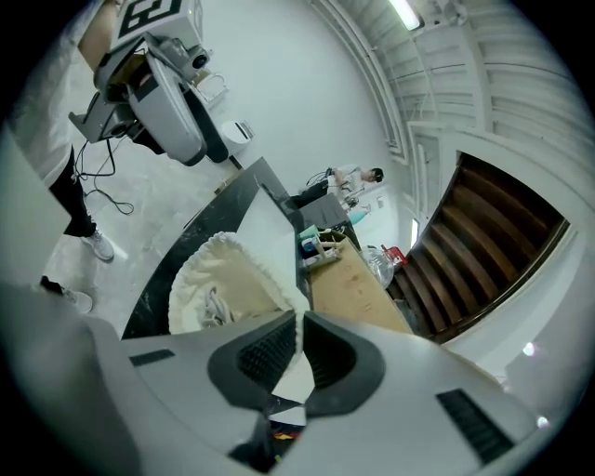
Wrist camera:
**Question:** Depth check: which is nearer the camera, the surface at <312, 307> or the surface at <423, 267>?
**Answer:** the surface at <312, 307>

**Question:** Which of these two is further from the camera: the surface at <323, 296>, the surface at <372, 167>?
**Answer:** the surface at <372, 167>

**Question:** Is the surface at <285, 181> less than 1 metre out from the lens?
**Answer:** no

**Question:** What's the range from the camera to the surface at <331, 277>? Round it.
**Answer:** 0.6 metres

**Question:** Let me know the depth of the surface at <366, 129>. Round it.
**Answer:** 1.8 metres

**Question:** Give the 3D distance separating the surface at <423, 267> and the surface at <323, 296>. Round it.
**Answer:** 2.0 metres

